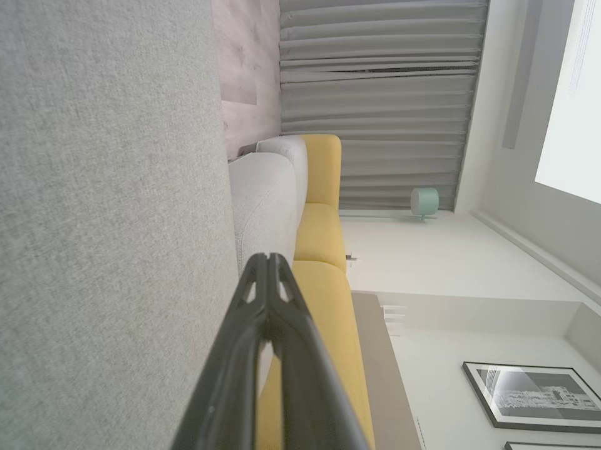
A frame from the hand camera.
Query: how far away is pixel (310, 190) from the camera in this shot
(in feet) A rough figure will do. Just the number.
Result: 9
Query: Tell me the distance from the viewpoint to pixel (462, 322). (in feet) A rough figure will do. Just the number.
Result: 7
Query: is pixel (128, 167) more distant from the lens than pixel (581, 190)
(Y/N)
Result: N
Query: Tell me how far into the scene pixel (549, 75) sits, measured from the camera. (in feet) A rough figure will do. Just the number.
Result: 9
